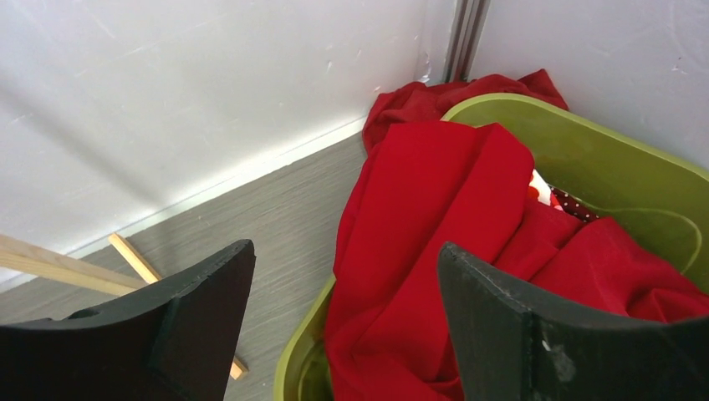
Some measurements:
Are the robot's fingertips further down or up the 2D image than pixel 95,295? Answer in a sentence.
The robot's fingertips are further up in the 2D image.
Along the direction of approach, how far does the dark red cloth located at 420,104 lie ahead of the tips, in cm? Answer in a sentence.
The forward distance from the fingertips along the gripper's pointing direction to the dark red cloth located at 420,104 is 34.9 cm.
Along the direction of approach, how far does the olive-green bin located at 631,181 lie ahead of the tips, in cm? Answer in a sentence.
The forward distance from the fingertips along the gripper's pointing direction to the olive-green bin located at 631,181 is 16.1 cm.
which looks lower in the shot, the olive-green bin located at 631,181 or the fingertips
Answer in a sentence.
The fingertips are lower in the shot.
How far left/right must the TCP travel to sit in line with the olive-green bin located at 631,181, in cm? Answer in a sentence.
I need to move sideways to line up with the olive-green bin located at 631,181, and the move is 28.1 cm to the right.
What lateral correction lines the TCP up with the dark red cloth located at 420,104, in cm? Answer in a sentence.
The left/right gap between the gripper fingers and the dark red cloth located at 420,104 measures 10.2 cm to the right.
